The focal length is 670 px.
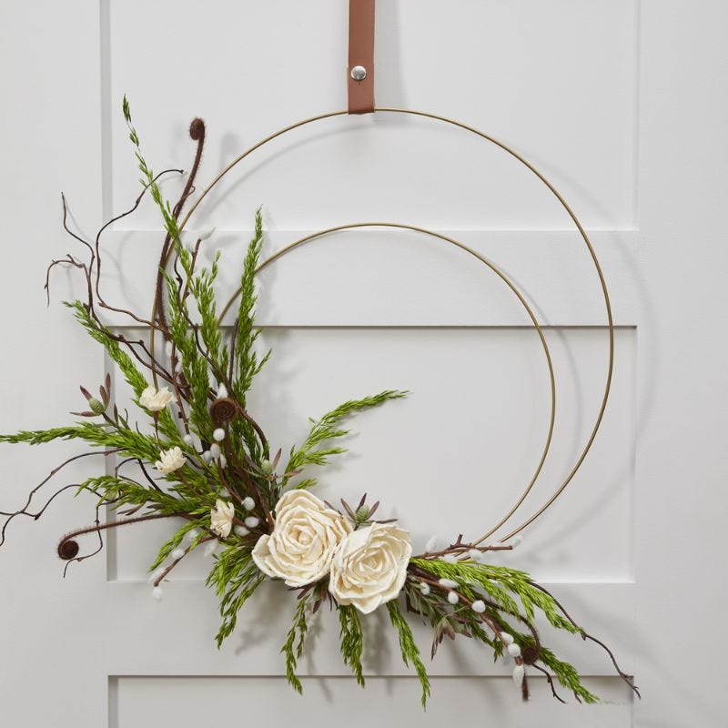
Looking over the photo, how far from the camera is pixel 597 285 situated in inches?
26.5

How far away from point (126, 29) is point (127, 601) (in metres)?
0.59

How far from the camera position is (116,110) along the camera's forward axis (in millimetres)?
681

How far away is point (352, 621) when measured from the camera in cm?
64

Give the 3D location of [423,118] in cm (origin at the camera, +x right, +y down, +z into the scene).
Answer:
(6, -25, 68)

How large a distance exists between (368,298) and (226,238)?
6.2 inches

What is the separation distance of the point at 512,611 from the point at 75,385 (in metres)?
0.49

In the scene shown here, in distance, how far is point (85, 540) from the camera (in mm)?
684

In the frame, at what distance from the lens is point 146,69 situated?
0.68 m

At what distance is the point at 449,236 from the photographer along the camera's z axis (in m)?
0.67

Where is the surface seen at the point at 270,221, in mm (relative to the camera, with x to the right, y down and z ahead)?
(-95, -146, 681)

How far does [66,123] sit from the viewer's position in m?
0.67

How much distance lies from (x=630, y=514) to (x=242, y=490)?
0.40m

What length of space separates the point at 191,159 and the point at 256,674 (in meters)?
0.53

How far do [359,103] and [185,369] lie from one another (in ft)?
1.01

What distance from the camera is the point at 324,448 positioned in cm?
68

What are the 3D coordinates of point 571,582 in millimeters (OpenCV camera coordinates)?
(213, 224, 682)

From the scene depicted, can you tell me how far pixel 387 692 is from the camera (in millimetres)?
688
